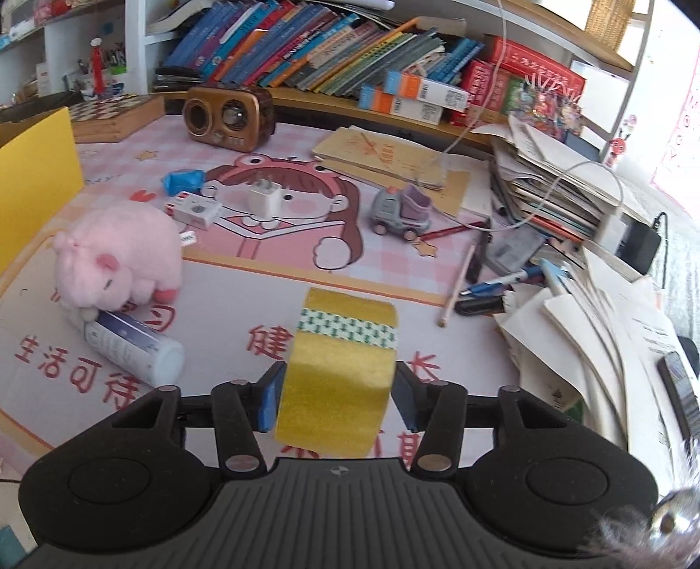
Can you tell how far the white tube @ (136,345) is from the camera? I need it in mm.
around 165 millimetres

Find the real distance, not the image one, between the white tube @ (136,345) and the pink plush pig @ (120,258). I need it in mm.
around 52 millimetres

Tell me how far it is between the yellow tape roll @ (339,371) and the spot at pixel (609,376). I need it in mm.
around 203 millimetres

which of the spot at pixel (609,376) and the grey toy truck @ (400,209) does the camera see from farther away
the grey toy truck @ (400,209)

